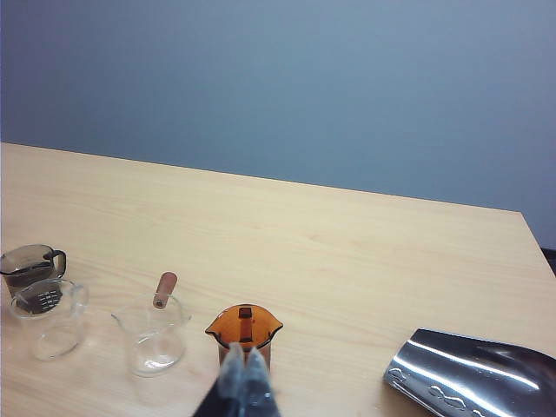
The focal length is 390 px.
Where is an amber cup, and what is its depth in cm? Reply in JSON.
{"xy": [249, 325], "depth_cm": 39.8}
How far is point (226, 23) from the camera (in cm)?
69.3
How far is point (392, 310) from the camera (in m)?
0.488
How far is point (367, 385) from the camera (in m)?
0.394
